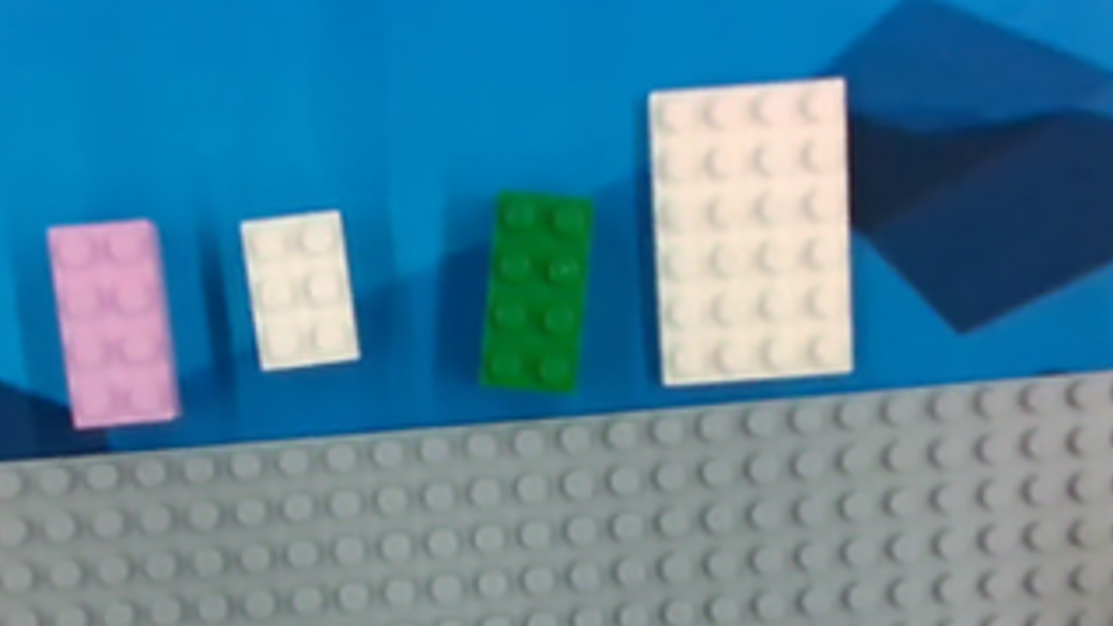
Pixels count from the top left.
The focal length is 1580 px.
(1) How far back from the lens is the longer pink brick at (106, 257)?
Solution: 25.6 centimetres.
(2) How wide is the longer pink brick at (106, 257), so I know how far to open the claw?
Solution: 1.7 centimetres.
